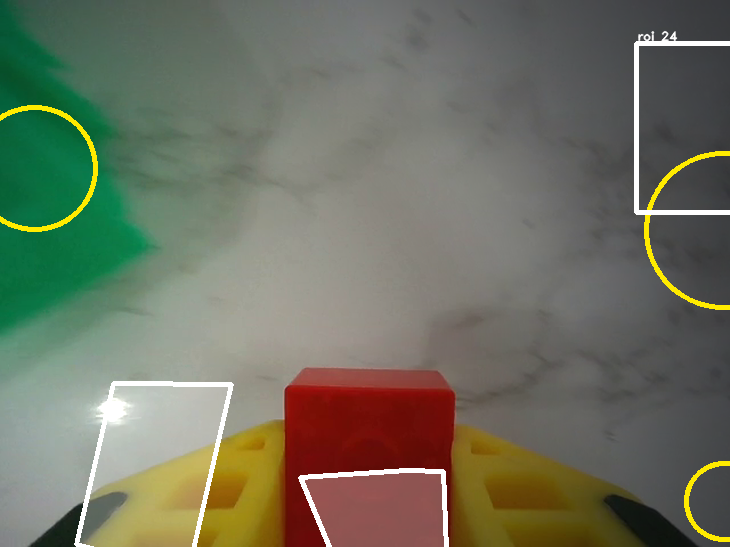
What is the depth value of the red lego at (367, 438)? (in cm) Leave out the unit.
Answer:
7.8
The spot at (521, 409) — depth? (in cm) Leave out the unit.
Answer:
14.6
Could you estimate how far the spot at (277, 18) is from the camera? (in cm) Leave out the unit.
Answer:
16.1
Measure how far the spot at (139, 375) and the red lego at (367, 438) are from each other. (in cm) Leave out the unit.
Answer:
10.8
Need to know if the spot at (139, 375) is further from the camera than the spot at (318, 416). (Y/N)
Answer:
Y.
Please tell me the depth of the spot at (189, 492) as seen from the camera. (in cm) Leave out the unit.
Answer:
6.7
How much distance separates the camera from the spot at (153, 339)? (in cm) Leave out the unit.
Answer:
15.3
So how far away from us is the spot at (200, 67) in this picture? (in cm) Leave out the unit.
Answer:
16.1
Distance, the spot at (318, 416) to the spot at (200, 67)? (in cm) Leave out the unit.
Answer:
14.0
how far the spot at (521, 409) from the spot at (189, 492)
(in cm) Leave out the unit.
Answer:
11.1
